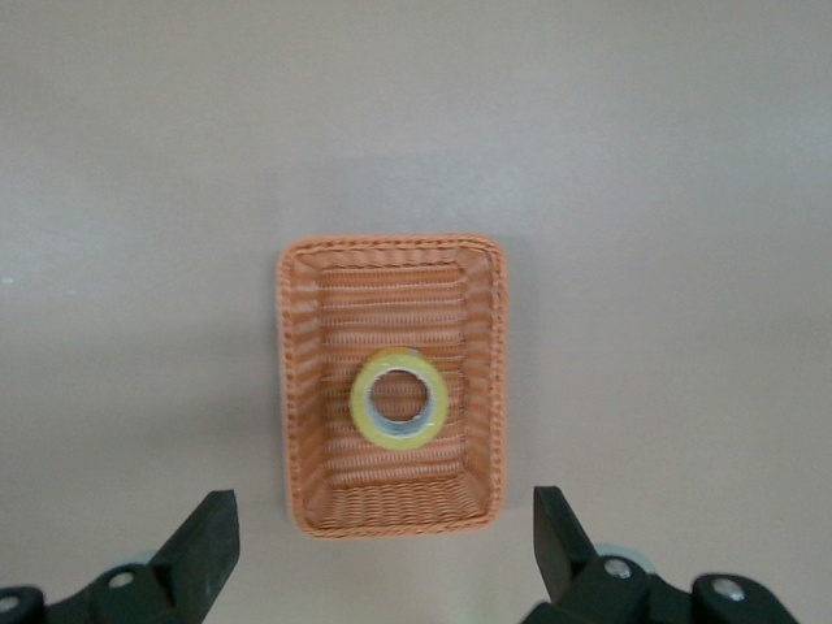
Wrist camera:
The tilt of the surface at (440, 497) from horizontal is 69°.
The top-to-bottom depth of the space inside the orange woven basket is 7 centimetres.
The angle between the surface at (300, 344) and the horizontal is 66°.
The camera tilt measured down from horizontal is 82°.
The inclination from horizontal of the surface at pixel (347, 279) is 4°.
